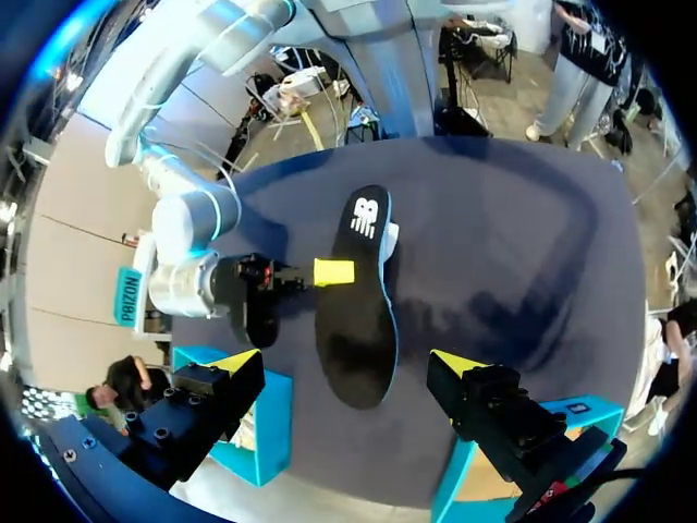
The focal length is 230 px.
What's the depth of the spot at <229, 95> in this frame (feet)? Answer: 6.0 ft
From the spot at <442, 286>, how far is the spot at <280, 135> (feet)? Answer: 7.0 ft
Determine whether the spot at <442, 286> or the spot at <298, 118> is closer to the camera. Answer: the spot at <442, 286>
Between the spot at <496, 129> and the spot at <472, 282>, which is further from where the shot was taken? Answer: the spot at <496, 129>
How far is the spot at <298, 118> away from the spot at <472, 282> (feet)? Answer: 7.2 ft
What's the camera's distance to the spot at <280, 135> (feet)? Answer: 6.3 ft
